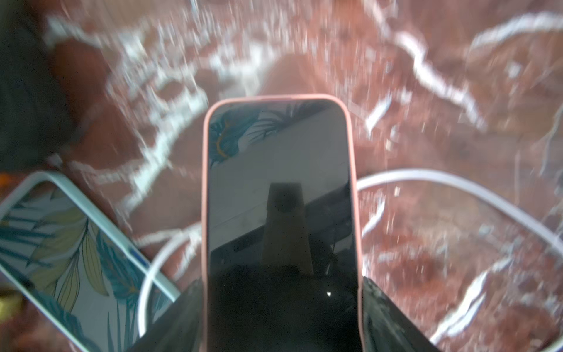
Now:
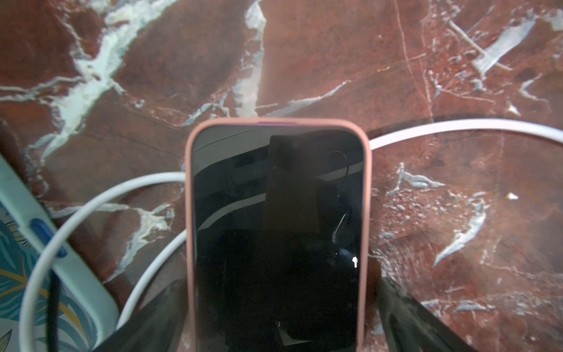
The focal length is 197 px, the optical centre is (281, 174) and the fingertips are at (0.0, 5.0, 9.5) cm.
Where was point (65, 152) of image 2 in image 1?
[141, 207]
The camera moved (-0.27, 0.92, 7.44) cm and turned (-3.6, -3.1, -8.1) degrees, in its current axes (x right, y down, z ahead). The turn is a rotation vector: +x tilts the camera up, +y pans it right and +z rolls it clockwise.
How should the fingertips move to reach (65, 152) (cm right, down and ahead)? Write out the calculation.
Match in image 1: (141, 207)
Lens distortion: small
Corrected for the turn = (141, 207) rotated by (3.6, 3.1, 8.1) degrees = (155, 175)
Shift in x = 155 - 65 = 90 px
Pixels from centre = 155 - 281 = -126 px
Depth = (focal length * move right - pixels from centre * move ahead) / shift = (197 * (-0.27) - (-126) * 7.44) / 90 = (-53.19 - (-937.44)) / 90 = 884.25 / 90 = 9.8 cm
Right of the camera = (x - centre x) * depth / focal length = (65 - 281) * 9.8 / 197 = -10.7 cm
Down from the camera = (y - centre y) * depth / focal length = (152 - 174) * 9.8 / 197 = -1.1 cm
Offset = (right, down, depth) - fingertips = (-10.7, -1.1, 9.8) - (0.0, 5.0, 9.5) = (-10.7, -6.1, 0.3) cm
Would closing now pinch that exact spot? no
